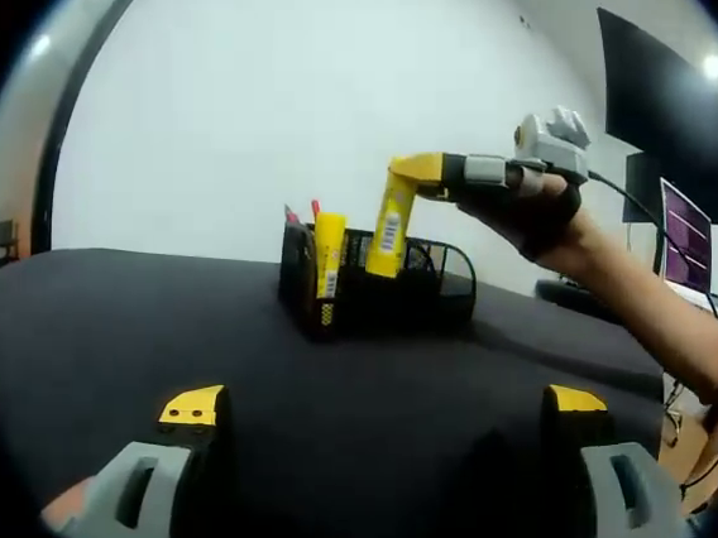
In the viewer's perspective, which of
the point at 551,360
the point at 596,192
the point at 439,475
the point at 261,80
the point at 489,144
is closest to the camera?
the point at 439,475

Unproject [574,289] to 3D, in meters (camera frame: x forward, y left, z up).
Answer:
(1.006, -1.057, -0.099)

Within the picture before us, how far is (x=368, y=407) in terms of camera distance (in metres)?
0.145

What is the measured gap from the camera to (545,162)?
17.2cm

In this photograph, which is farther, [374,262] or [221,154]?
[221,154]

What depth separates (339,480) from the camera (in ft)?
0.286

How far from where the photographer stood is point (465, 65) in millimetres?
714

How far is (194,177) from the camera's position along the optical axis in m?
0.494

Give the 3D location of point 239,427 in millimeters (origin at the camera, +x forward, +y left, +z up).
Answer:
(108, 62, -79)

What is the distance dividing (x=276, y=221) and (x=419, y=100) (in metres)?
0.545

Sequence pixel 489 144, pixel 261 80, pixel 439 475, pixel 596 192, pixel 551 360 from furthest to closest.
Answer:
pixel 596 192 > pixel 489 144 > pixel 261 80 > pixel 551 360 > pixel 439 475

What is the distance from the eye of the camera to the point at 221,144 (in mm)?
503

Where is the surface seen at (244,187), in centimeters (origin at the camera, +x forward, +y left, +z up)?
(55.2, 26.2, 18.4)

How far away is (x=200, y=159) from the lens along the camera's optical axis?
49.0 cm

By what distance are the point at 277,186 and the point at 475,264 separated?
2.383ft

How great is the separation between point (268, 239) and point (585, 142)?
24.13 inches

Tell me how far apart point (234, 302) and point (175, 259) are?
30.4 centimetres

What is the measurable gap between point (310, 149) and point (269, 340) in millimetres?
514

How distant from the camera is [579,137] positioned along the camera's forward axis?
0.156 metres

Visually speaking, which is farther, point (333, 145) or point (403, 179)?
point (333, 145)

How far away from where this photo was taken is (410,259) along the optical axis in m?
0.359

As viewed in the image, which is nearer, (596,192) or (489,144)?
(489,144)

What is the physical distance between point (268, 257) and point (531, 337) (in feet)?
1.826
